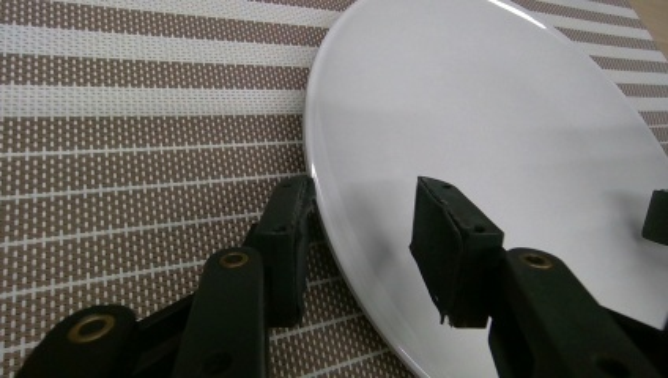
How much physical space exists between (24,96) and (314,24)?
0.355ft

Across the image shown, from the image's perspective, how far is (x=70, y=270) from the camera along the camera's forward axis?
0.294 ft

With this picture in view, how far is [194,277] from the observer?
9.9cm

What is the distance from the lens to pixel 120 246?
0.313ft

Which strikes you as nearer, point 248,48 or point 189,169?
point 189,169

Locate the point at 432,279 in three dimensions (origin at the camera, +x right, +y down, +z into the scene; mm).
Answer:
(24, 22, 84)

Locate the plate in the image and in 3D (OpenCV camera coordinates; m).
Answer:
[490,133], at (0.075, -0.027, 0.164)

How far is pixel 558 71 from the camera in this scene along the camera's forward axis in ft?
0.621

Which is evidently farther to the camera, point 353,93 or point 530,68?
point 530,68

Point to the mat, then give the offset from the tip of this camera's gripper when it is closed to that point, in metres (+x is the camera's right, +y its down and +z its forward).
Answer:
[144, 158], offset (-0.069, -0.017, -0.007)

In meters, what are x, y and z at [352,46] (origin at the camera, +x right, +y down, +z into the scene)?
(0.007, -0.054, 0.128)

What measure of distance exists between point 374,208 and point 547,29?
0.171m

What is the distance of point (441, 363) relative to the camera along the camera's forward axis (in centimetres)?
9.3

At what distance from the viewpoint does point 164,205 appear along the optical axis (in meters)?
0.103

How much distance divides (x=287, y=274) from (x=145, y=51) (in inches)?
3.89

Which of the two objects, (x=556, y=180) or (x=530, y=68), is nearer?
(x=556, y=180)

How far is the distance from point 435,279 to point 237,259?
4.7cm

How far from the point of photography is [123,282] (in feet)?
0.304

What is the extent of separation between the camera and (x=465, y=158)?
0.489 ft
